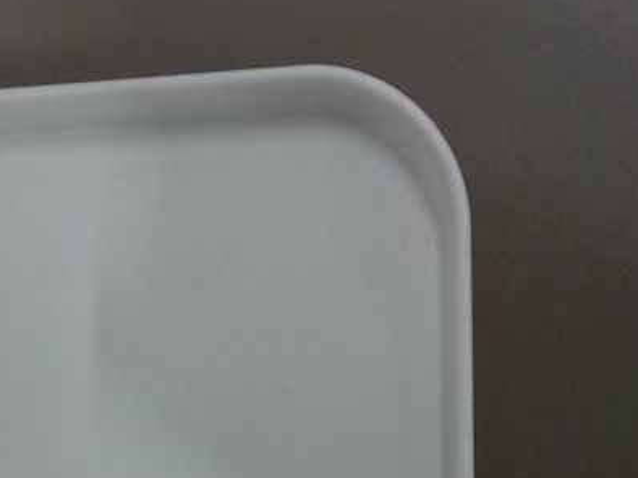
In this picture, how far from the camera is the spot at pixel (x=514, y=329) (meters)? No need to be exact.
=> Its depth is about 0.18 m.
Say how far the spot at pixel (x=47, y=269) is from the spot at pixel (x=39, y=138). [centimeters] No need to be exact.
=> My estimate is 4 cm.
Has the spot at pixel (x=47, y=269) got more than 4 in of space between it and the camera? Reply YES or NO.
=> YES
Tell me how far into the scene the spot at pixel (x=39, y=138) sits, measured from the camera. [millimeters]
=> Depth: 208 mm.
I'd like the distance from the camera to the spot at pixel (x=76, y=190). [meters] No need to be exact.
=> About 0.21 m.
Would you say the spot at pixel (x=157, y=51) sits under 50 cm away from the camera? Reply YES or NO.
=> YES
